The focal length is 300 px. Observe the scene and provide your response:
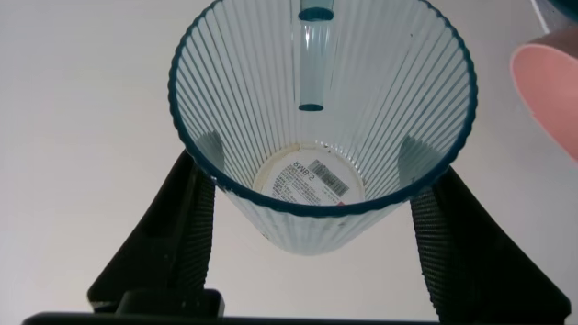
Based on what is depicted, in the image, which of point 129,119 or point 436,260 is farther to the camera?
point 129,119

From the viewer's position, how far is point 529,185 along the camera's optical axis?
1.183 ft

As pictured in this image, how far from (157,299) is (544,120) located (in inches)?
14.54

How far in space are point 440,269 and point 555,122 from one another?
0.996 ft

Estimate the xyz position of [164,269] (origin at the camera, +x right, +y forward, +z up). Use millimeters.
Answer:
(-29, 69, -25)

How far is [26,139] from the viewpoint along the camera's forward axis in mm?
404

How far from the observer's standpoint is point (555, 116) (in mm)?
289

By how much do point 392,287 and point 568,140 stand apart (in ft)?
0.81

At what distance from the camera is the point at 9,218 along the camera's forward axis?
42.6 centimetres

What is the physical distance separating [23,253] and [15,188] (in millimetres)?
95

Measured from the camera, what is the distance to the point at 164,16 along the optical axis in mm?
358

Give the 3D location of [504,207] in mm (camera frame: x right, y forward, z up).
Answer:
(264, 366, -56)

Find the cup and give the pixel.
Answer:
(270,106)

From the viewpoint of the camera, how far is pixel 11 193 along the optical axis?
421mm

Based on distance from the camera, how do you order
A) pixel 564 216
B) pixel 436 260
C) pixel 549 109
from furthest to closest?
pixel 564 216 → pixel 549 109 → pixel 436 260

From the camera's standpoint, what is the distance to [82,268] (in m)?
0.41

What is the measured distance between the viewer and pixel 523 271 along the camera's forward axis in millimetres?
71

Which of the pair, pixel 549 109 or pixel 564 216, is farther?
pixel 564 216
